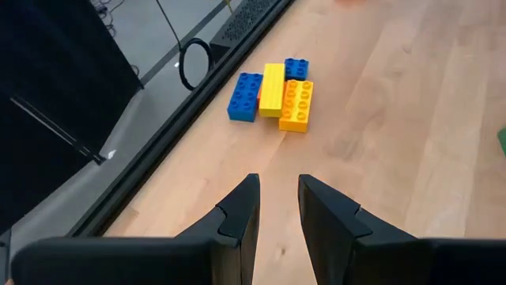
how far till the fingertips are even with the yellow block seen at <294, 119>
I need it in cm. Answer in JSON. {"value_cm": 18.4}
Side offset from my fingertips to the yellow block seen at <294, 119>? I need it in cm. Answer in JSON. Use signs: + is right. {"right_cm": 3.3}
